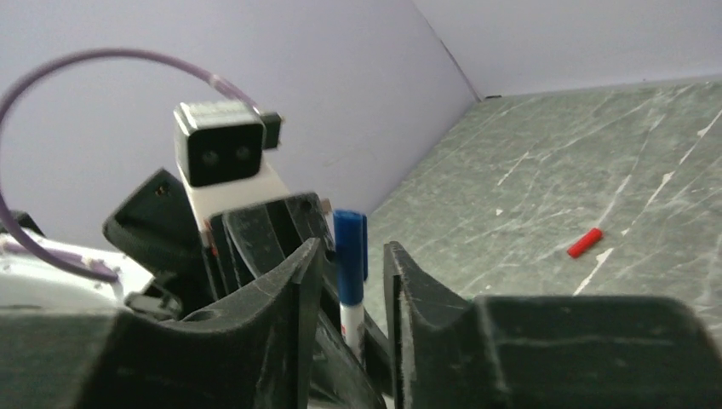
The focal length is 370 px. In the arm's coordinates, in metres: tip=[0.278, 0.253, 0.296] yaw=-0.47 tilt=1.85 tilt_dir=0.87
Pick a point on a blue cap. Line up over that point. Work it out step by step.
Blue cap: pixel (349, 256)
Where the gripper would land: (353, 249)
Error right in the picture ~ -0.002 m
Error up in the picture ~ -0.002 m
Picture right, in the arm's axes = (cos(yaw), sin(yaw)) = (cos(-0.47), sin(-0.47)) = (0.892, -0.453)
Picture up, in the arm's axes = (-sin(yaw), cos(yaw)) = (0.453, 0.892)
Move = error right * picture right + error up * picture up = -0.002 * (0.892, -0.453) + (-0.002) * (0.453, 0.892) = (-0.003, -0.001) m
Target = tip + move = (0.278, 0.253) + (-0.003, -0.001) = (0.275, 0.252) m
Distance to move = sqrt((-0.003)**2 + (-0.001)**2) = 0.003 m
Lined up already (within 0.02 m)? 0.003 < 0.02, so yes
